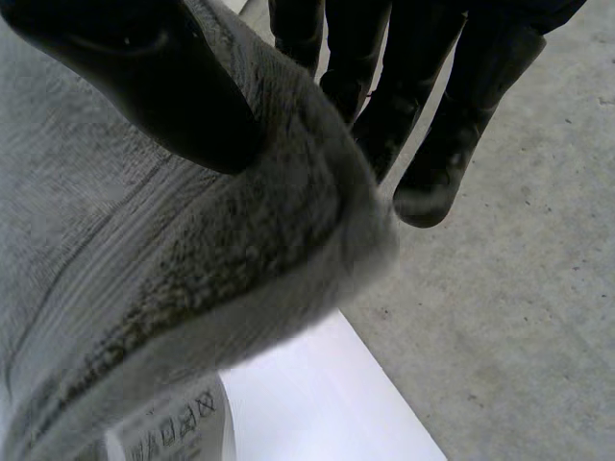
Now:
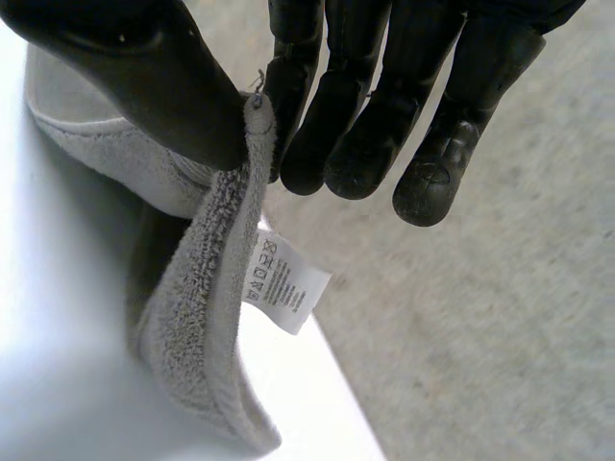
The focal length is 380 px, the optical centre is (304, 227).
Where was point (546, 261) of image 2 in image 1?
[570, 269]
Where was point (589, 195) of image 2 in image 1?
[598, 202]
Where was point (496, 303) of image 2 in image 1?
[530, 313]
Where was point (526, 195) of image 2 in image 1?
[539, 211]
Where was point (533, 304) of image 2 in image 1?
[566, 310]
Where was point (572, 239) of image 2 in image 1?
[590, 245]
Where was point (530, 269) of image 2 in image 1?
[556, 278]
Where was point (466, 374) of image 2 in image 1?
[515, 382]
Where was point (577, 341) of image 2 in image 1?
[614, 339]
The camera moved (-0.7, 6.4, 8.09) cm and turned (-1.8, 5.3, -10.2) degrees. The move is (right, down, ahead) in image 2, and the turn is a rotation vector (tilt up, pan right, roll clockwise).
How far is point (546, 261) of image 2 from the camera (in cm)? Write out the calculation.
Match in image 1: (570, 269)
Lens distortion: small
Without the rotation = (570, 269) rotated by (1.8, -5.3, 10.2) degrees = (510, 296)
Parallax in x = 510 - 546 = -36 px
Pixels from centre = 510 - 304 = 206 px
Depth = (focal length * move right - pixels from centre * move ahead) / parallax = (380 * (-0.7) - 206 * 8.09) / (-36) = (-266 - 1666.54) / (-36) = -1932.54 / (-36) = 53.7 cm
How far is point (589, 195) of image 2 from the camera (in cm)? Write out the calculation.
Match in image 1: (598, 202)
Lens distortion: small
Without the rotation = (598, 202) rotated by (1.8, -5.3, 10.2) degrees = (546, 238)
Parallax in x = 546 - 589 = -43 px
Pixels from centre = 546 - 304 = 242 px
Depth = (focal length * move right - pixels from centre * move ahead) / parallax = (380 * (-0.7) - 242 * 8.09) / (-43) = (-266 - 1957.78) / (-43) = -2223.78 / (-43) = 51.7 cm
